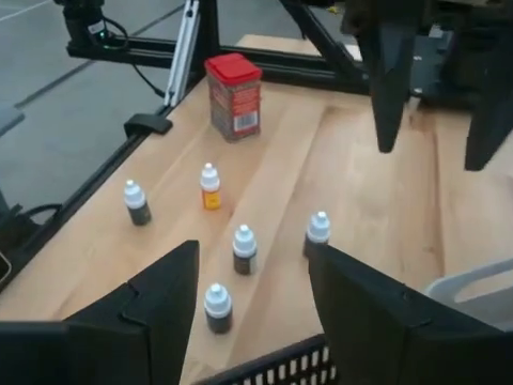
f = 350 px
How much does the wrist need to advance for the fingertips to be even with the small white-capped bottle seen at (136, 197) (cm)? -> Ignoring sideways offset, the small white-capped bottle seen at (136, 197) is ahead of the fingertips along the gripper's pointing direction by 19.0 cm.
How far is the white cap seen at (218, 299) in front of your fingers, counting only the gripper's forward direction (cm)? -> In the gripper's forward direction, the gap from the tips to the white cap seen at (218, 299) measures 9.0 cm.
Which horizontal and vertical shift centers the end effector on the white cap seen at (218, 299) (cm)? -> Depth aside, aligning with the white cap seen at (218, 299) needs a move of 1.8 cm to the left and 8.6 cm down.
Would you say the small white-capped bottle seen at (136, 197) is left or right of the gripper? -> Relative to the end effector, the small white-capped bottle seen at (136, 197) falls on the left.
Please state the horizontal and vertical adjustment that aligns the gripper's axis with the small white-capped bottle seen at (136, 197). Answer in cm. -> The in-plane displacement from the gripper axis to the small white-capped bottle seen at (136, 197) amounts to 9.4 cm to the left and 5.4 cm down.
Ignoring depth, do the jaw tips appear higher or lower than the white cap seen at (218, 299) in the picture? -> The jaw tips are higher in the picture.
